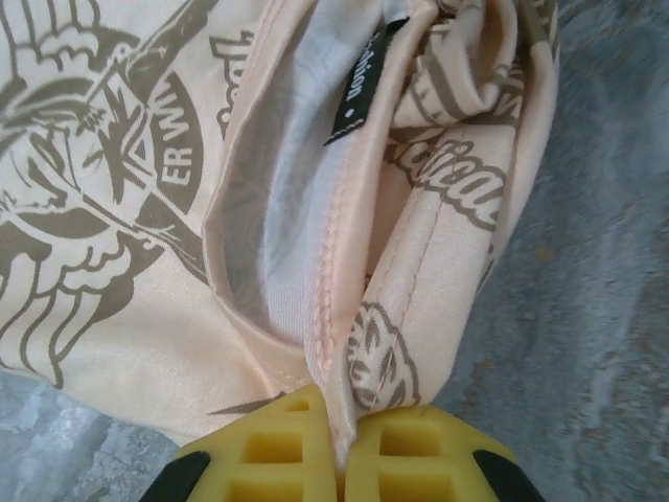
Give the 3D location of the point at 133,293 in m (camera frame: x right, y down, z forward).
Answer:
(-0.068, 0.014, 0.137)

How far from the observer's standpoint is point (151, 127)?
0.143m

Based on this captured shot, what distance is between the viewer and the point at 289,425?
72 mm

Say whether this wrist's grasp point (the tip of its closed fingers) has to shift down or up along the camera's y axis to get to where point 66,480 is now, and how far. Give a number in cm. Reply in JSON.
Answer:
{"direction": "down", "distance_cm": 4.6}

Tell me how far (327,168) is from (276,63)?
1.70 inches

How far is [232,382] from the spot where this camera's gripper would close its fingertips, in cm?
4.5

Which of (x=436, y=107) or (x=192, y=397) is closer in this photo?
(x=436, y=107)

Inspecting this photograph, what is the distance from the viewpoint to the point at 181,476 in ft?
0.189

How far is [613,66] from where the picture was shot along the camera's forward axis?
0.536 ft

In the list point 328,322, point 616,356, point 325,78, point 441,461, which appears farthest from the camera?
point 616,356

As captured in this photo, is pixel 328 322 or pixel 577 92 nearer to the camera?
pixel 328 322

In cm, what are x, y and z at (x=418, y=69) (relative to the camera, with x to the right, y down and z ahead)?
(2.1, -4.6, 10.4)

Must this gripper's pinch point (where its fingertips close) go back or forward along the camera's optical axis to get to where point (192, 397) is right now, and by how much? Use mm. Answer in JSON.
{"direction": "forward", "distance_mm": 32}

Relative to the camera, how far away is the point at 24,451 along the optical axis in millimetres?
145

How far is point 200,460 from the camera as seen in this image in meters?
0.061

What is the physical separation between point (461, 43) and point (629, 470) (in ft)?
0.516

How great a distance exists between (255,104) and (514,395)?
135 millimetres

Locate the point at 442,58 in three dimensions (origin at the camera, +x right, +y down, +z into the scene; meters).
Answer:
(0.026, -0.046, 0.097)

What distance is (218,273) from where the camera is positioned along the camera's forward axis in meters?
0.123

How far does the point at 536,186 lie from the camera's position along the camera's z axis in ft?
0.516

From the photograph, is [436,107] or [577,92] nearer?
[436,107]

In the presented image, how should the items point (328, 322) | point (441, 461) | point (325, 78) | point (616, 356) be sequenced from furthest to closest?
point (616, 356) → point (325, 78) → point (328, 322) → point (441, 461)

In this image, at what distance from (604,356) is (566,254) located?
40 millimetres

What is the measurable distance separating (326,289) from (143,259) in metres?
0.083

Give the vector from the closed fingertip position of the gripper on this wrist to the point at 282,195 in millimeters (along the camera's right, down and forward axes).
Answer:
(-17, -53, 32)

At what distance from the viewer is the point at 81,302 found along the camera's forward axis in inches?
5.39

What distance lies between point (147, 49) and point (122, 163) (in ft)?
0.134
